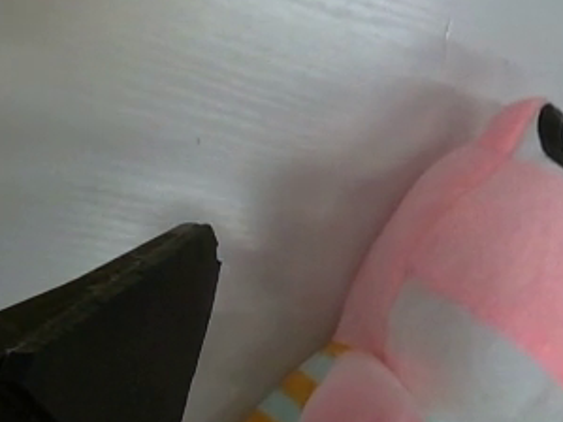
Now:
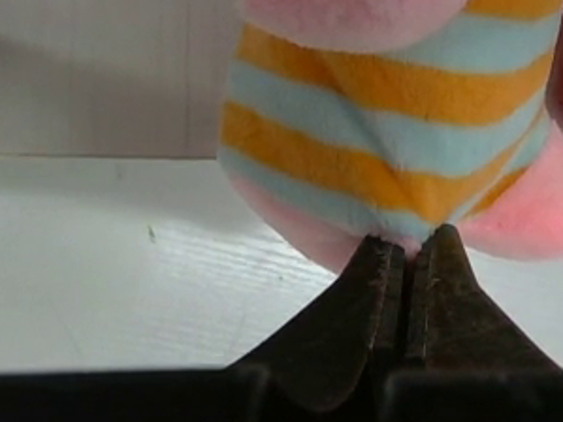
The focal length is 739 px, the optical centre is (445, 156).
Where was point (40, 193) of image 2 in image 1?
out of view
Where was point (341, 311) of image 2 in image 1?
on the gripper
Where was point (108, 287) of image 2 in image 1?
out of view
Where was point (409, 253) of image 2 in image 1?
on the gripper
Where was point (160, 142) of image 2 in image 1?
out of view
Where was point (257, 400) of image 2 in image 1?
on the gripper
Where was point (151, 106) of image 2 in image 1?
out of view
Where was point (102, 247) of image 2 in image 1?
out of view
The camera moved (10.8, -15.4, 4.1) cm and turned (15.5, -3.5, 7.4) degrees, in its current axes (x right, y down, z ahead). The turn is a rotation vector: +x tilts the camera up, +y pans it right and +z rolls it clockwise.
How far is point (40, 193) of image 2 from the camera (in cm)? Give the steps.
Same point in image 1: out of view, so can't triangulate
Depth by eye ≈ 23.1 cm
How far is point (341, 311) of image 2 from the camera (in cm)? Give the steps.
Same point in image 1: it moves with the camera, so can't triangulate
Depth by eye ≈ 9.6 cm
